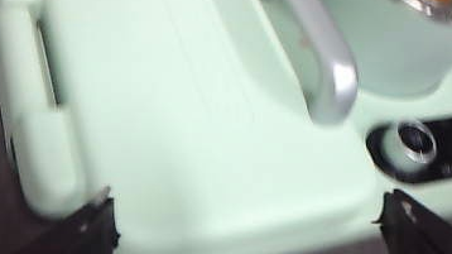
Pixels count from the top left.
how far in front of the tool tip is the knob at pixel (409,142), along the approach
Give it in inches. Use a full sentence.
In the gripper's forward direction, the gap from the tips to the knob at pixel (409,142) measures 9 in.
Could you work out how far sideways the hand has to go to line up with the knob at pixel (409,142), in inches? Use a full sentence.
Laterally, the knob at pixel (409,142) lies away from the gripper tips by 4 in right.
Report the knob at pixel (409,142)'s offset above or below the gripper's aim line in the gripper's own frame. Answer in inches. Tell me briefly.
The gripper should go 4 in down.
